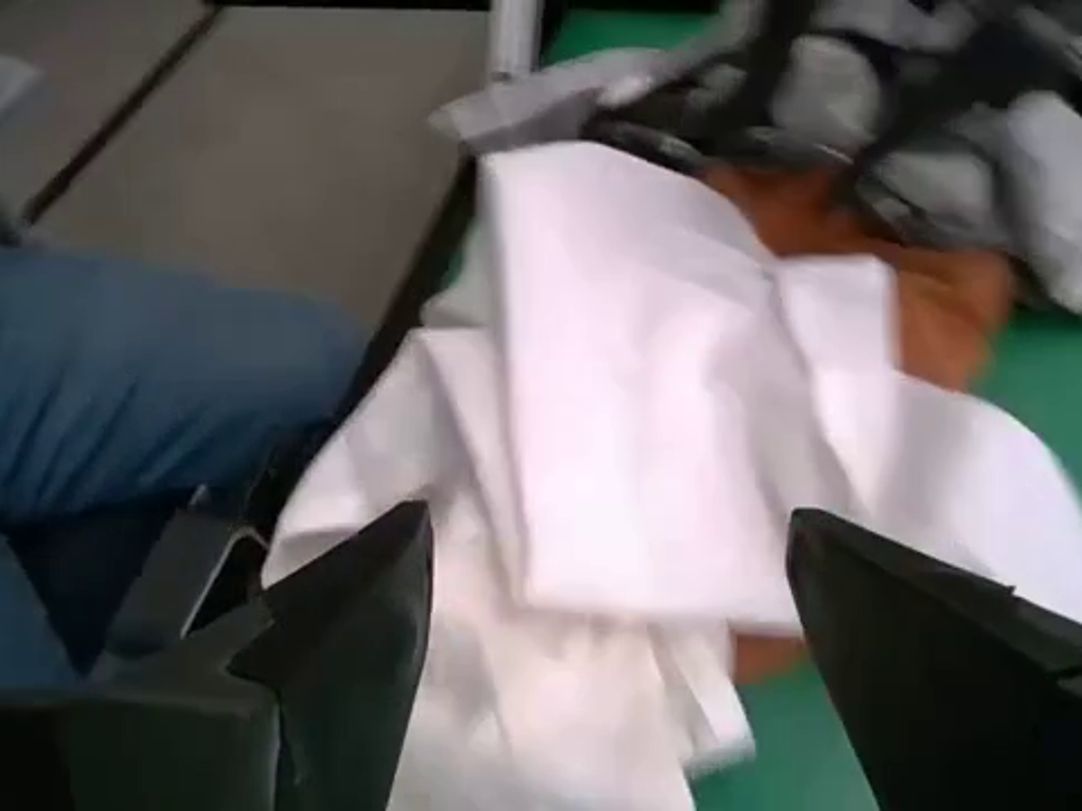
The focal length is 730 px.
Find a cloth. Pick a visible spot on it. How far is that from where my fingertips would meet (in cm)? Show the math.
Where the fingertips would meet: pixel (609, 533), depth ≈ 10.9 cm
Cloth: pixel (645, 393), depth ≈ 22.9 cm
Ahead = object depth - fingertip depth = 22.9 - 10.9 = 12.0 cm
Right of the fingertips ≈ 2.3 cm
Down from the fingertips ≈ -2.4 cm
Straight-line distance = sqrt(ahead^2 + right^2 + down^2) = sqrt(12.0^2 + 2.3^2 + (-2.4)^2) = 12.5 cm
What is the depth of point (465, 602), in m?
0.186
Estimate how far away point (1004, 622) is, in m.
0.068
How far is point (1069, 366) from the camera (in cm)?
29.1
